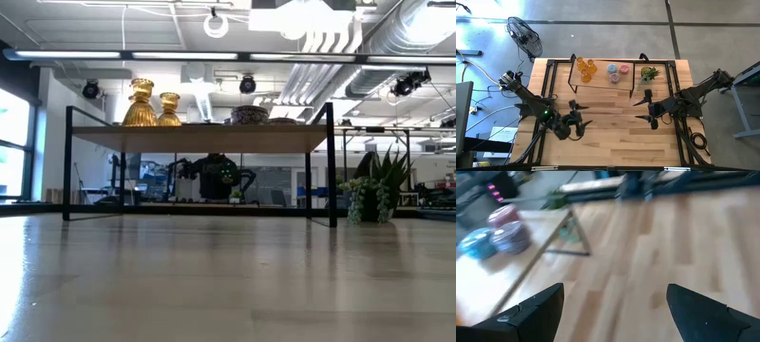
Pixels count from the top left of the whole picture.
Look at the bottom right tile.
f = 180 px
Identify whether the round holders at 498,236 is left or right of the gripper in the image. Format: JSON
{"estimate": "left"}
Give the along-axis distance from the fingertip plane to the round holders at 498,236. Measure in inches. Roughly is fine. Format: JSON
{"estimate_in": 9}
